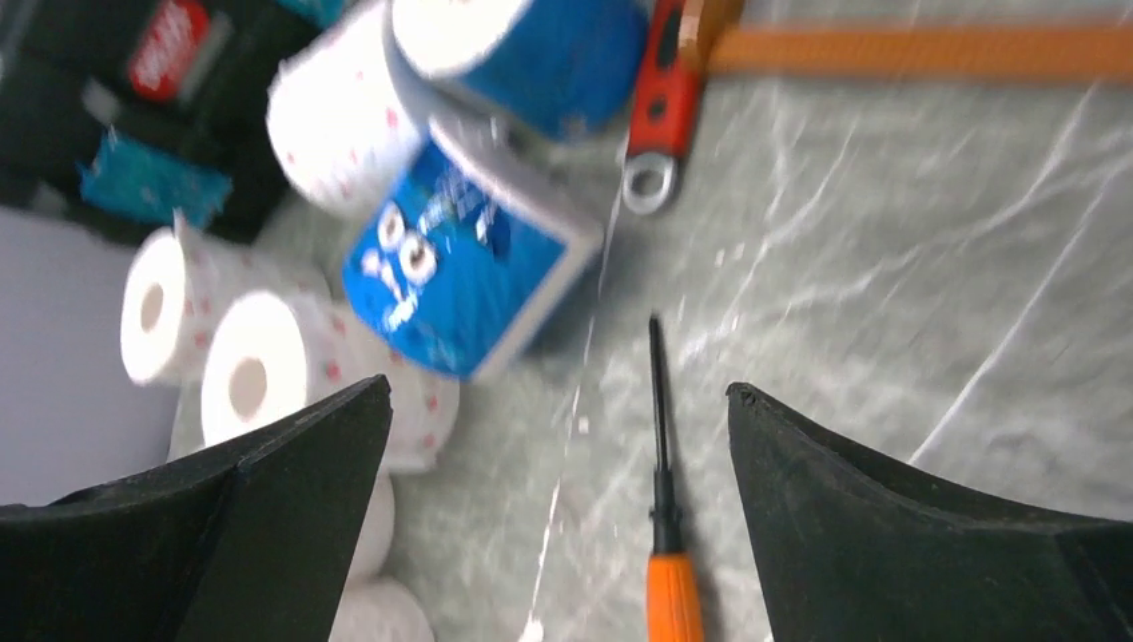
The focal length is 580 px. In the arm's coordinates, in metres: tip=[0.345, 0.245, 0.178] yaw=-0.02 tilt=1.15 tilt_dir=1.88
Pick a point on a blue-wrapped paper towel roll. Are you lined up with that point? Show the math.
Blue-wrapped paper towel roll: pixel (540, 56)
Where the gripper would land if it went straight down: (763, 406)
Gap right in the picture ≈ -0.075 m
Gap up in the picture ≈ 0.172 m
Picture right, in the arm's axes = (cos(yaw), sin(yaw)) = (cos(-0.02), sin(-0.02)) = (1.000, -0.020)
Picture up, in the arm's axes = (-sin(yaw), cos(yaw)) = (0.020, 1.000)
Move = gap right × picture right + gap up × picture up = -0.075 × (1.000, -0.020) + 0.172 × (0.020, 1.000) = (-0.072, 0.173) m
New position = tip + move = (0.345, 0.245) + (-0.072, 0.173) = (0.273, 0.418) m
Length of the move = √((-0.072)² + 0.173²) = 0.187 m
Lined up (within 0.02 m)? 0.187 ≥ 0.02, so no
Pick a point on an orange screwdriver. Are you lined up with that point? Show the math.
Orange screwdriver: pixel (663, 585)
Where the gripper would land if it went straight down: (763, 406)
Gap right in the picture ≈ -0.045 m
Gap up in the picture ≈ -0.085 m
Picture right, in the arm's axes = (cos(yaw), sin(yaw)) = (cos(-0.02), sin(-0.02)) = (1.000, -0.020)
Picture up, in the arm's axes = (-sin(yaw), cos(yaw)) = (0.020, 1.000)
Move = gap right × picture right + gap up × picture up = -0.045 × (1.000, -0.020) + (-0.085) × (0.020, 1.000) = (-0.047, -0.084) m
New position = tip + move = (0.345, 0.245) + (-0.047, -0.084) = (0.298, 0.161) m
Length of the move = √((-0.047)² + (-0.084)²) = 0.096 m
Lined up (within 0.02 m)? 0.096 ≥ 0.02, so no
